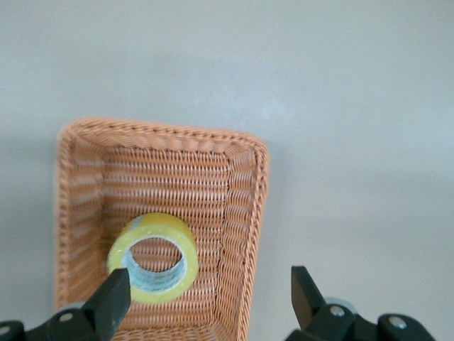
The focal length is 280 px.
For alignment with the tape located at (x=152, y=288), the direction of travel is left.
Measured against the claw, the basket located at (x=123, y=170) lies left.
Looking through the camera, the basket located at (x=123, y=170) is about 14 in away.
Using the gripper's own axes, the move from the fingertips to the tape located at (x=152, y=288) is 4 in to the left, 5 in down and 7 in forward.
